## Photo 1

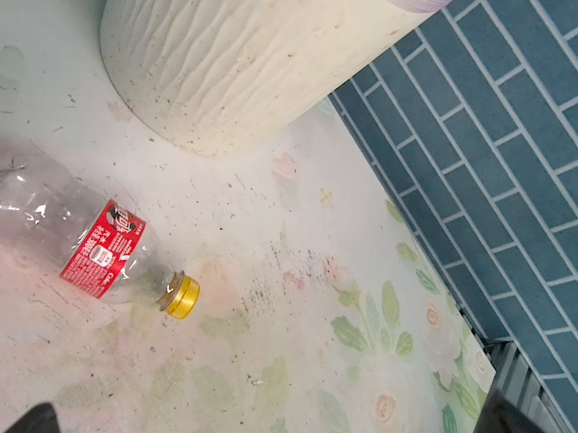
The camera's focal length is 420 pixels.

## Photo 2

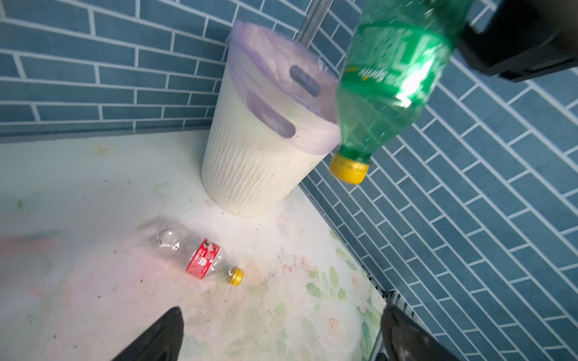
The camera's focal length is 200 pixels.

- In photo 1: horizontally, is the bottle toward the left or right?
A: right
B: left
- B
